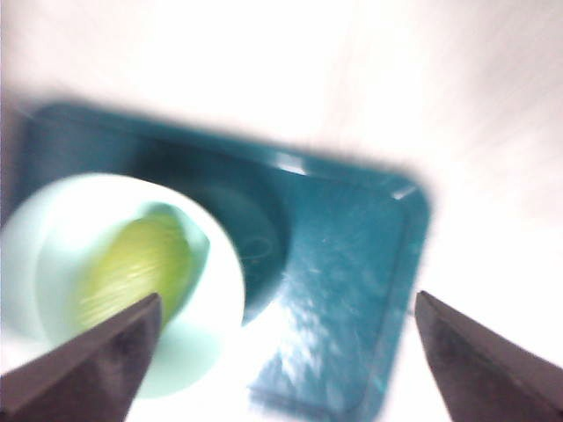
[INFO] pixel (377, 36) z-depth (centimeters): 21.7
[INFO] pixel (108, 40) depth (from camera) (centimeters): 23.5
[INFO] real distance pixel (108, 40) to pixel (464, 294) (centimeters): 25.5
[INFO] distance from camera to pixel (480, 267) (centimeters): 22.7
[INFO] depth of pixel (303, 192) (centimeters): 23.1
